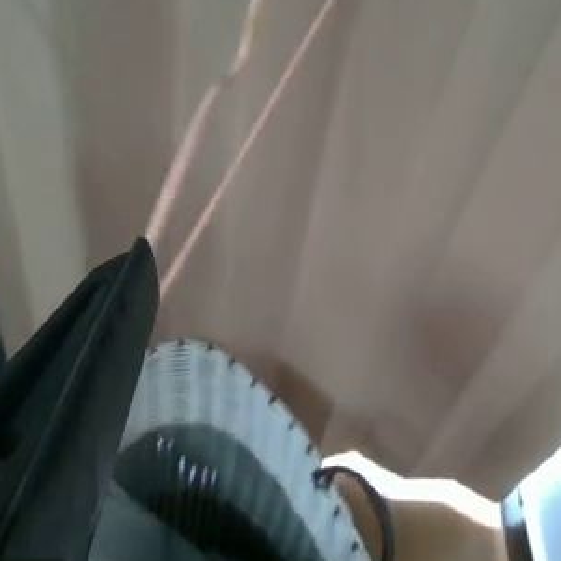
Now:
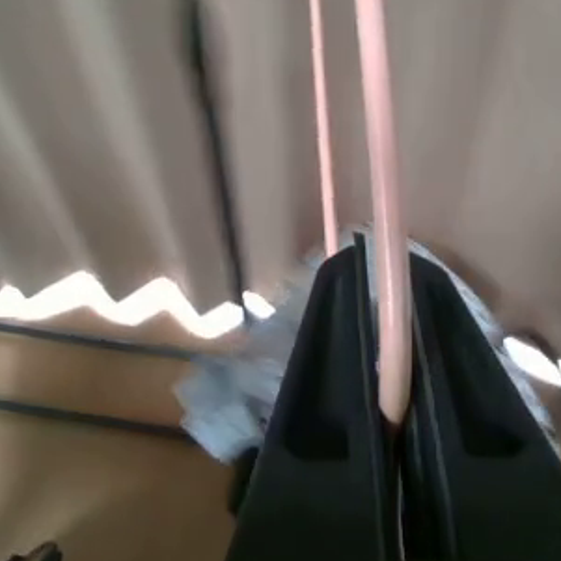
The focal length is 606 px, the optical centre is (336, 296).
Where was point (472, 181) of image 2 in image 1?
[302, 294]
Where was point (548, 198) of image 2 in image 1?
[382, 312]
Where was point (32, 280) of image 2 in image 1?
out of view
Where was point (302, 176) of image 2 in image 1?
hidden
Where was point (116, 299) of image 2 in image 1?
out of view
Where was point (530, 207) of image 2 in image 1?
[363, 321]
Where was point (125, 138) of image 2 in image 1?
out of view
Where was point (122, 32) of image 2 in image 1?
out of view
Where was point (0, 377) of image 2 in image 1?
out of view
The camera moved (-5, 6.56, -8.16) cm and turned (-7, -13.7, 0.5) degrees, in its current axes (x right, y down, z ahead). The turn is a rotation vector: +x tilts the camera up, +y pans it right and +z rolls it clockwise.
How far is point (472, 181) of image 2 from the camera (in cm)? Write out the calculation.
Match in image 1: (302, 294)
Lens distortion: small
Without the rotation = (302, 294) rotated by (7, 13.7, -0.5) degrees = (448, 218)
Disparity in y = 218 − 181 = 37 px
Pixels from centre = 218 − 296 = -78 px
Depth = (focal length × move down − pixels from centre × move ahead) / disparity = (606 × 6.56 − (-78) × (-8.16)) / 37 = (3975.36 − 636.48) / 37 = 3338.88 / 37 = 90.2 cm
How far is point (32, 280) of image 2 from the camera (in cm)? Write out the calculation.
Match in image 1: out of view, so can't triangulate
Depth by eye ≈ 115.7 cm
